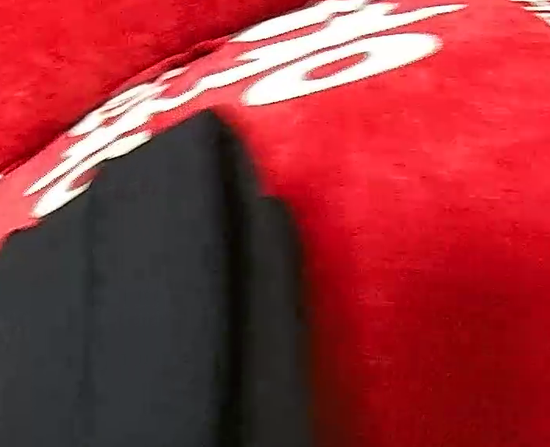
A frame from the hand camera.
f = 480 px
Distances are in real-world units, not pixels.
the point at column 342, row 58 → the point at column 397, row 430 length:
237 millimeters
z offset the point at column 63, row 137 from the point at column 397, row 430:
358 millimeters
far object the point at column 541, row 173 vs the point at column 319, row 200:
The point at column 319, row 200
